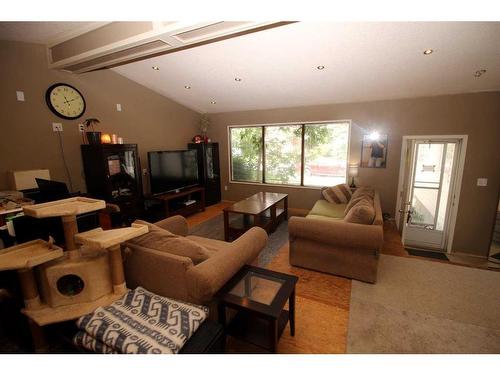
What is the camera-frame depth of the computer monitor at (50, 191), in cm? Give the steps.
Opposite edges: (36, 195), (70, 195)
True size across the line of sight ≈ 35.9 cm
Apparent size = 70 − 36 = 34 px
Focal length ≈ 230 px
Depth = focal length × true size ÷ apparent size = 230 × 35.9 ÷ 34 = 242.9 cm
